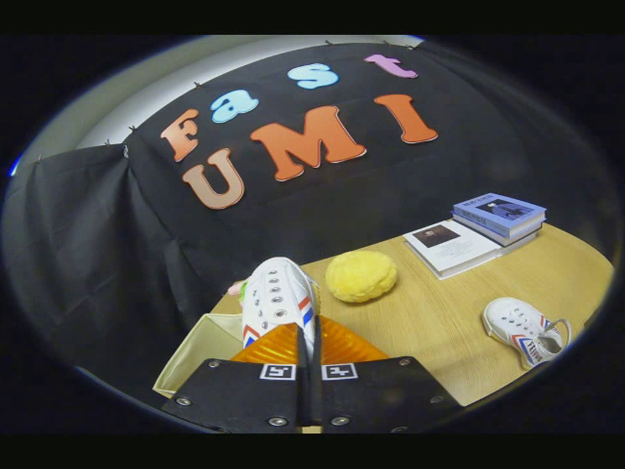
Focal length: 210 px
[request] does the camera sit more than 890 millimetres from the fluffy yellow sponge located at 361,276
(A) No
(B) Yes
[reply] A
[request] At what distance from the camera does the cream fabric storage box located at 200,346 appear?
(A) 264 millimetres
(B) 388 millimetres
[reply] A
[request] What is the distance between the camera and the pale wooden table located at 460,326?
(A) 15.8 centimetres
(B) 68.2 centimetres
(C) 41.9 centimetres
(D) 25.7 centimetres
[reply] D
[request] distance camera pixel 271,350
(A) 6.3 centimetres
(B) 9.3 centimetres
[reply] B
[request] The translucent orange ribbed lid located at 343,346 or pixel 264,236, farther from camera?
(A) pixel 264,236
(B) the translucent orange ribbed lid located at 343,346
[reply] A
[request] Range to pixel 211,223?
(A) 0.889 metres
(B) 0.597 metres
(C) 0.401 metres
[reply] A
